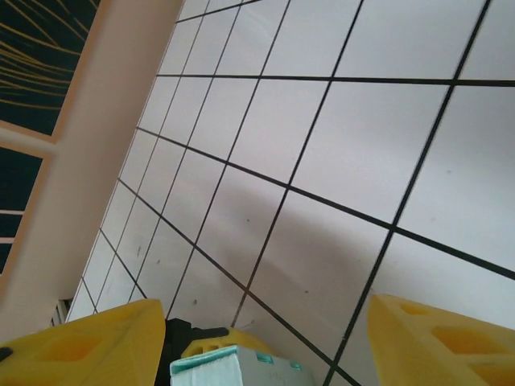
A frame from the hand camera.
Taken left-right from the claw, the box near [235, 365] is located 1.3 cm to the left.
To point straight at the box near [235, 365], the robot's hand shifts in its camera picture down.
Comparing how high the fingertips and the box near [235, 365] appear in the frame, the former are higher.
